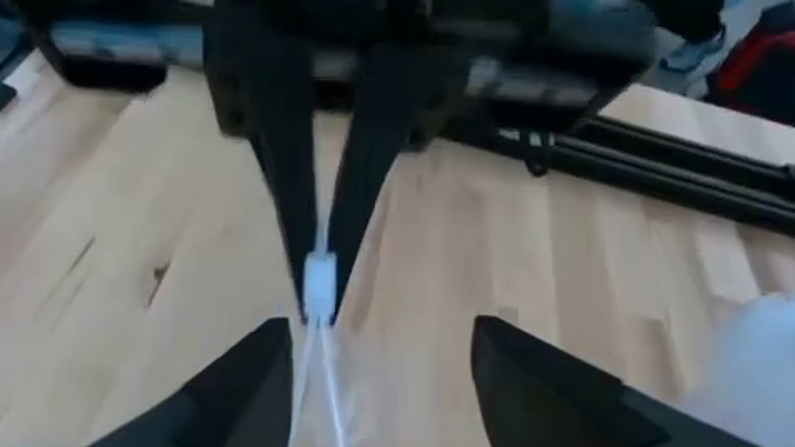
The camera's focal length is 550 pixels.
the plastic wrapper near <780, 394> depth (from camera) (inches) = 7
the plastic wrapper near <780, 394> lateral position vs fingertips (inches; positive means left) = -5
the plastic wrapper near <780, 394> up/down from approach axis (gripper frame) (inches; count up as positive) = -2
